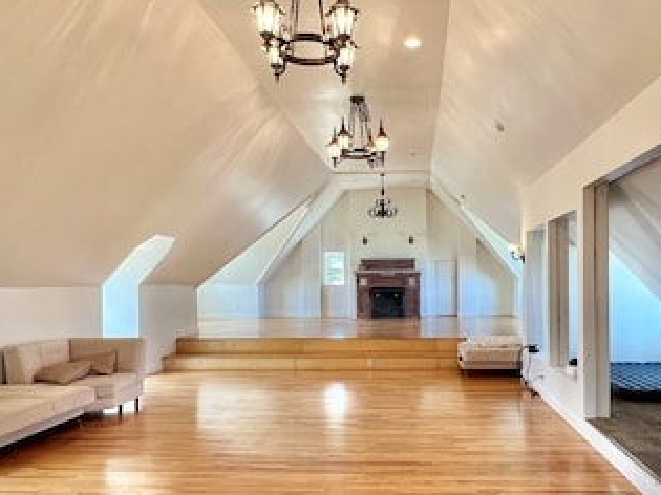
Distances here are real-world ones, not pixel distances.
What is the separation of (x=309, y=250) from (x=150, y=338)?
743 cm

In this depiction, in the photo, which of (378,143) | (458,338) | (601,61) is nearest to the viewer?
(601,61)

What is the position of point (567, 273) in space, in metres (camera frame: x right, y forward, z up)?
(2.53, 5.97, -0.28)

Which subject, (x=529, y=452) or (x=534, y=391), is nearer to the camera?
(x=529, y=452)

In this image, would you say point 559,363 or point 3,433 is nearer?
point 3,433

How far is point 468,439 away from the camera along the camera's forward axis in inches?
184

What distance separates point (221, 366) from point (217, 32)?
18.4 feet

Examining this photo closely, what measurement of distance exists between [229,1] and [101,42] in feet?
3.01

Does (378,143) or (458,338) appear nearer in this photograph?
(378,143)

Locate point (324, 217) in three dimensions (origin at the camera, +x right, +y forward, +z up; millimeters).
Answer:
(-93, 15818, 777)

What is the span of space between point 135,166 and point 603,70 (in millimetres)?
4374

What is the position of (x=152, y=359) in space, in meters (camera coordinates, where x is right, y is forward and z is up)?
(-2.60, 8.93, -1.69)

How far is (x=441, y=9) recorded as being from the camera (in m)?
4.19

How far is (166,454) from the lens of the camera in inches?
182

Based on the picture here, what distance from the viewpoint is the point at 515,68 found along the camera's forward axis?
4.29m

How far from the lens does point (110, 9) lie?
4068 millimetres

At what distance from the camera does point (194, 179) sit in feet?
23.6

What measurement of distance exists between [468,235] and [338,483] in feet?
40.4

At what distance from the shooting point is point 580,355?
465cm

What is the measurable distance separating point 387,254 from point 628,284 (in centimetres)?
844

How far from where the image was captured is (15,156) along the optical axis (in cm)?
461

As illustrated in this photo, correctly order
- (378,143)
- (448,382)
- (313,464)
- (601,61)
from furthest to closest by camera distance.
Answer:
(448,382), (378,143), (313,464), (601,61)

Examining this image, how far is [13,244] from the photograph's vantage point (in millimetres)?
5662
